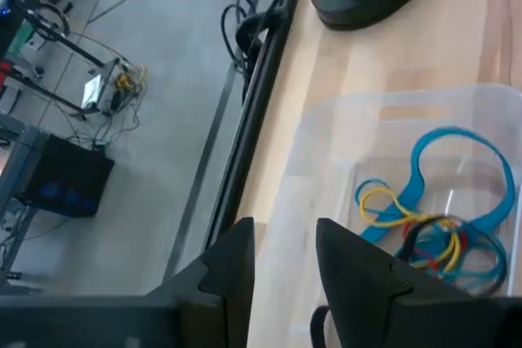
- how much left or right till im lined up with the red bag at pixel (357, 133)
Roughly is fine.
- The camera can't see the red bag from here.
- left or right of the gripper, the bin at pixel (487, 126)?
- right
